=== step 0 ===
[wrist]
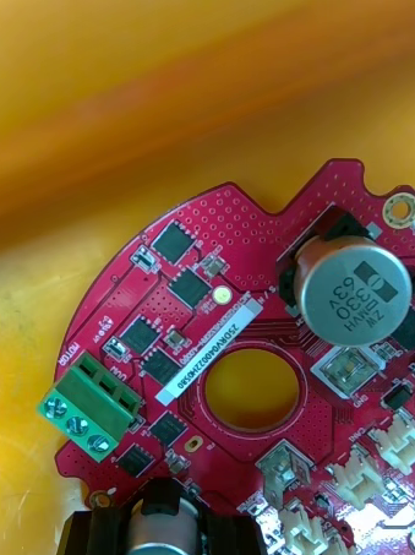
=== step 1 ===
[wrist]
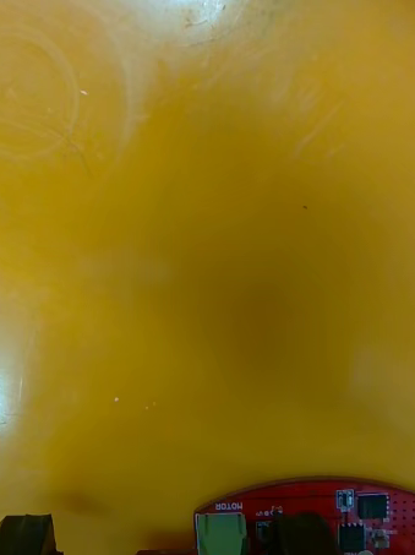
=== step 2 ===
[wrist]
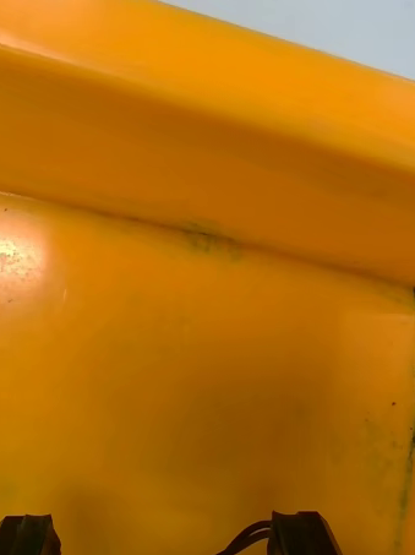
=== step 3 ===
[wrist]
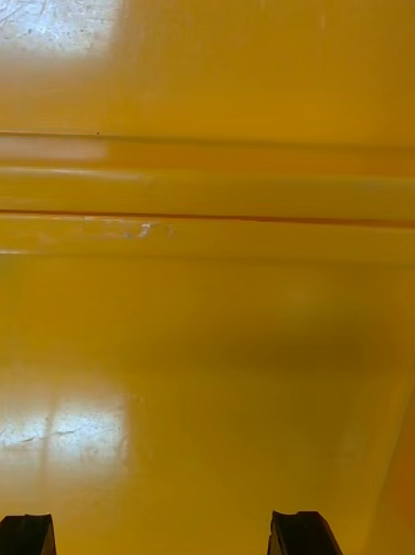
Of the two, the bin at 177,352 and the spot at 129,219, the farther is the bin at 177,352.
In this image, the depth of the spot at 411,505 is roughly 0.28 metres.
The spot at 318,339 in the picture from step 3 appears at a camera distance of 0.26 metres.
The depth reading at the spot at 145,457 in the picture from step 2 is 0.13 metres.
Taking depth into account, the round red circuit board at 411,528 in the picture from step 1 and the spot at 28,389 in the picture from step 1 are 0.09 metres apart.
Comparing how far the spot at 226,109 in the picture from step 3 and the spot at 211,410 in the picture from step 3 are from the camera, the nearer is the spot at 226,109 in the picture from step 3.
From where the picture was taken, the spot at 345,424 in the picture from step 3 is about 0.28 metres away.
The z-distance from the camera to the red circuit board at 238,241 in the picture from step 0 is 0.09 metres.
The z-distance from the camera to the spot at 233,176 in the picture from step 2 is 0.10 metres.
